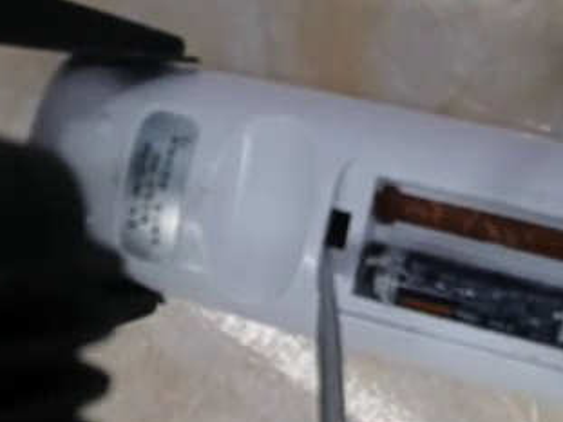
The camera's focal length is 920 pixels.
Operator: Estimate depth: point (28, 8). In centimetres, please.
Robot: 14.7 centimetres
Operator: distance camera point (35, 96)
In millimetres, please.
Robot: 247 millimetres
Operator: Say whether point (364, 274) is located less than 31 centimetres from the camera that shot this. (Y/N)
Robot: Y
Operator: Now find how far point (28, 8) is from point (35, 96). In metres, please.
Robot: 0.104 metres
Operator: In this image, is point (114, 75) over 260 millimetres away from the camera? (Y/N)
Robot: N
